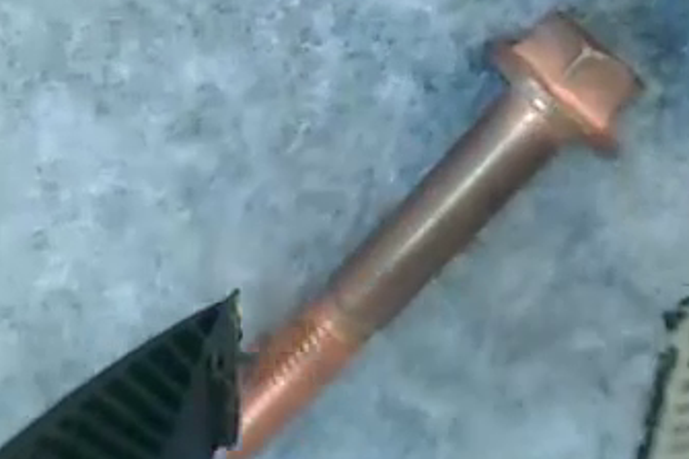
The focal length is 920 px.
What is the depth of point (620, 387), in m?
0.138
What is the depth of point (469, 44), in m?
0.114
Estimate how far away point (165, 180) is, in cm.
11.9
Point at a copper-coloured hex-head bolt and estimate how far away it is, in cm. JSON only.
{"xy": [568, 93], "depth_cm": 10.5}
